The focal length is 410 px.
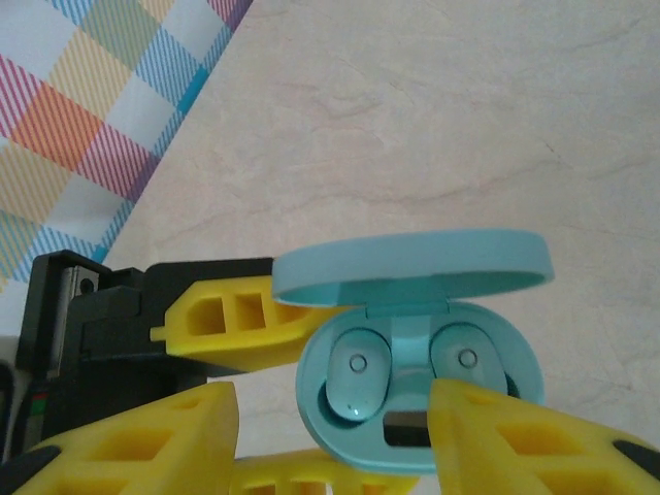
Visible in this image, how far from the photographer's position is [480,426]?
68 millimetres

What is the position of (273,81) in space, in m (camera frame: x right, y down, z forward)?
(-0.071, -0.232, 0.562)

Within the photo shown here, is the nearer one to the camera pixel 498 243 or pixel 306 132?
pixel 498 243

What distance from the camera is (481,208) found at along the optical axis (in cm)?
36.6

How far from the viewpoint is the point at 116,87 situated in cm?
59.8

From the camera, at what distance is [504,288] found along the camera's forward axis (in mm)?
97

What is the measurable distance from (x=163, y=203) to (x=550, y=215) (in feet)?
1.611

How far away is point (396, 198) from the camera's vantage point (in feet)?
1.342

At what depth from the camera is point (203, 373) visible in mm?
138

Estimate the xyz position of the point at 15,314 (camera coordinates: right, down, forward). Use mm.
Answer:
(-452, 95, 586)

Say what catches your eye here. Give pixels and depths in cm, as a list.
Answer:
- light-blue oval charging case (320, 411): 10.0 cm

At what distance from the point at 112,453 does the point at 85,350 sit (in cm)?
4.5

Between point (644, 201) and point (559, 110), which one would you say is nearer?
point (644, 201)

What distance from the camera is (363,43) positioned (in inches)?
19.98

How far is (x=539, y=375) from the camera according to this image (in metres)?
0.093

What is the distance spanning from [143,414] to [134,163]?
66.6cm

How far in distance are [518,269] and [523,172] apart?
0.328 m

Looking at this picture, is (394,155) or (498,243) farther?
(394,155)
